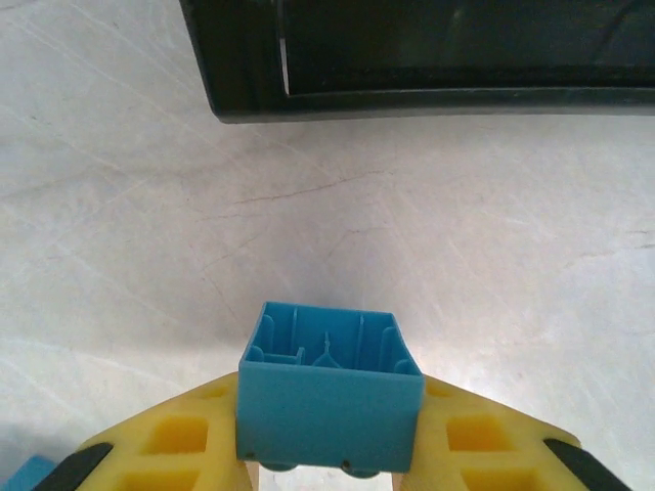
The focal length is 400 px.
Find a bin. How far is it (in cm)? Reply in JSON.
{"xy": [246, 92], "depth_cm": 7.5}
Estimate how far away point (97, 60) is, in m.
0.10
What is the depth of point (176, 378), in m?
0.12
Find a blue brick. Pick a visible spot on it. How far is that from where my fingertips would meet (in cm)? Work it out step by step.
Where the fingertips would meet: at (325, 398), depth ≈ 9.3 cm
Blue brick: at (330, 394), depth ≈ 6.8 cm
Ahead = object depth - fingertip depth = 6.8 - 9.3 = -2.5 cm
Right of the fingertips ≈ 0.1 cm
Down from the fingertips ≈ -1.0 cm
Total distance = √(ahead² + right² + down²) = √((-2.5)² + 0.1² + (-1.0)²) = 2.7 cm
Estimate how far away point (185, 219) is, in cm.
11.2
